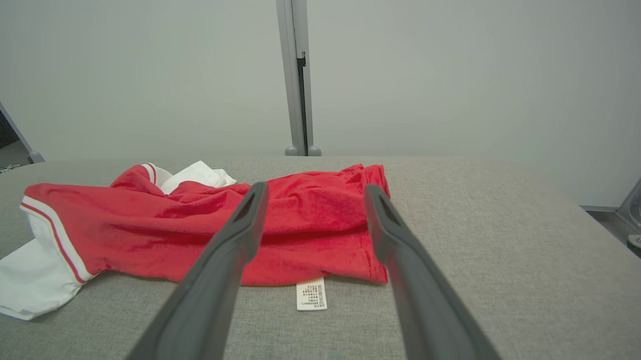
1. how far away is the surface at (x=373, y=327) from the camera in this shot
(A) 19 cm
(B) 31 cm
A
2. Measure how much further back the surface at (x=363, y=104) is relative to the surface at (x=209, y=326).
(A) 289 cm
(B) 60 cm
(C) 28 cm
(D) 132 cm
B
3. Who's farther from the camera here, the surface at (x=435, y=196) or the surface at (x=202, y=132)?
(A) the surface at (x=435, y=196)
(B) the surface at (x=202, y=132)
B
4. hey which is further back, the surface at (x=549, y=205) or the surface at (x=95, y=71)
(A) the surface at (x=95, y=71)
(B) the surface at (x=549, y=205)
A
5. How distant is the surface at (x=95, y=71) from the surface at (x=373, y=327)?
(A) 94 cm
(B) 47 cm
A
